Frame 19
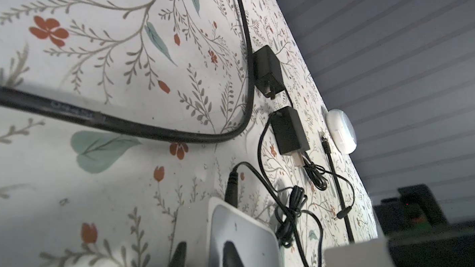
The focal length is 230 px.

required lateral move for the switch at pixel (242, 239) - right
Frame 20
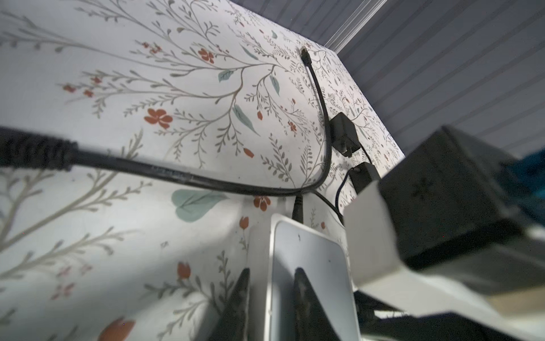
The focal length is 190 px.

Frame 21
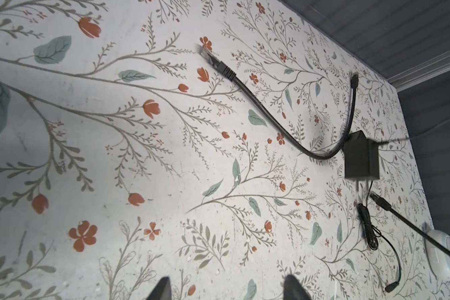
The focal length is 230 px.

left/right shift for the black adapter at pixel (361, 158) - 231 millimeters right
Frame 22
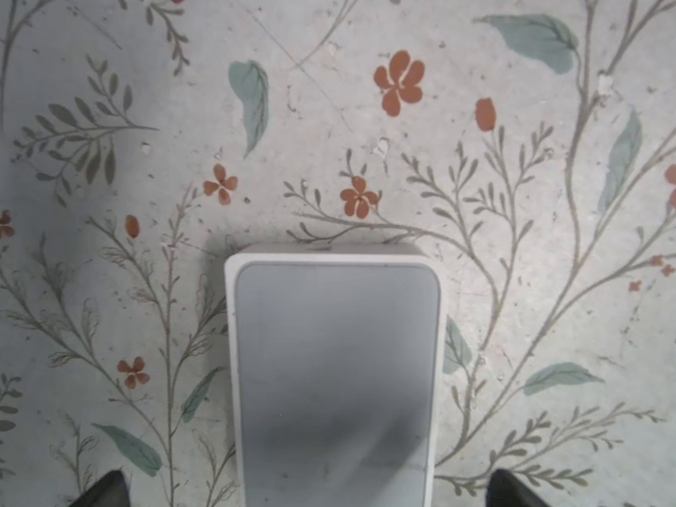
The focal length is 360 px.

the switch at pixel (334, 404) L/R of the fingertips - right
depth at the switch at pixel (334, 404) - 122 millimeters
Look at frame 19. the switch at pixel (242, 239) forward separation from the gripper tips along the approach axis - 18 millimeters
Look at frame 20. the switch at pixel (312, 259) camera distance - 114 millimeters
